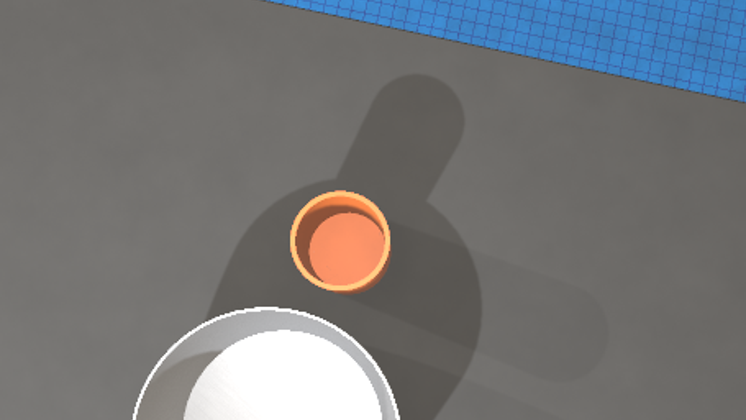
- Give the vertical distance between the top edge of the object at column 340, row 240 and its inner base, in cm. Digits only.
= 11.8
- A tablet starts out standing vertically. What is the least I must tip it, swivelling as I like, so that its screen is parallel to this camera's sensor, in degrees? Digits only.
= 83
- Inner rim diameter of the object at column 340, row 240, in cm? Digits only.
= 7.8
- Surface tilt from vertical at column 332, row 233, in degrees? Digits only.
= 90
